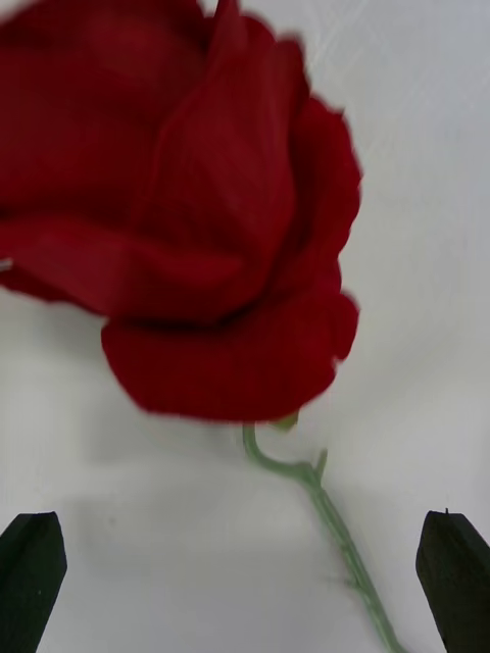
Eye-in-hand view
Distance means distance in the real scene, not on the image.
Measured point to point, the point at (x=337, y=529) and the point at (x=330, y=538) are 0.5 centimetres apart.
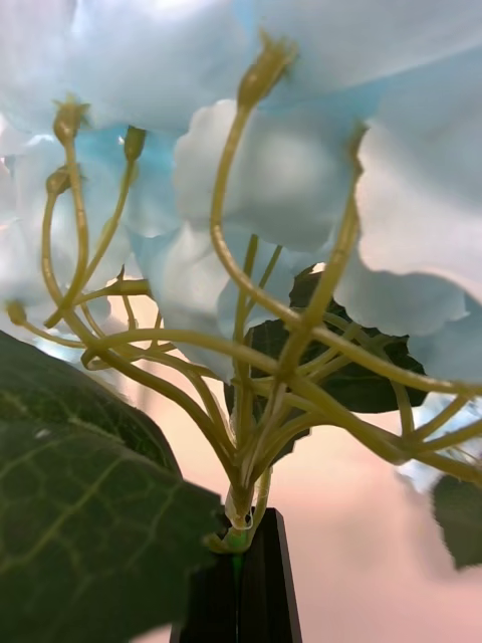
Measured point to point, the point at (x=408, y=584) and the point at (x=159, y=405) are 29.6 centimetres apart.
